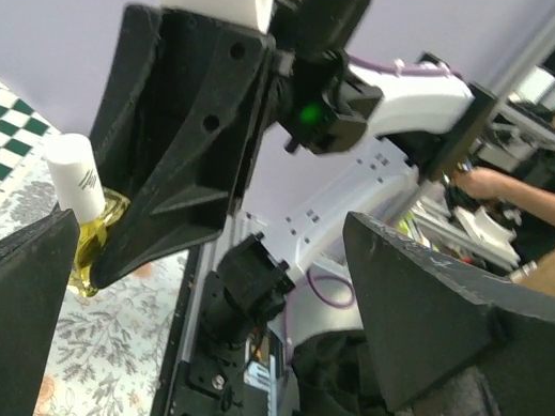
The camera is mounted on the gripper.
please estimate depth for the bottle at pixel (98, 206)
Answer: 17 cm
In this image, is the white cap at pixel (76, 185) narrower than 3 cm?
Answer: Yes
From where this photo was taken, how far away is the white cap at pixel (76, 185)?
Answer: 16 cm
